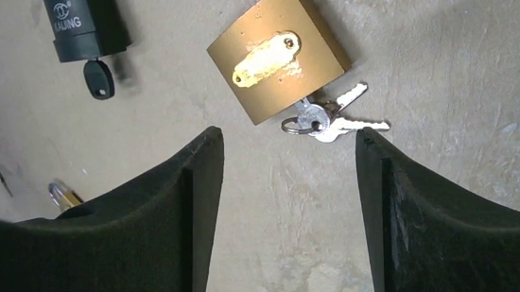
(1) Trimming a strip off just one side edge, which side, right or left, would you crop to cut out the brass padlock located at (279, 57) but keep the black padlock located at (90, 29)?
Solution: Right
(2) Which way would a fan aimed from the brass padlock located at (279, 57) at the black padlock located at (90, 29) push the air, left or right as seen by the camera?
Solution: Left
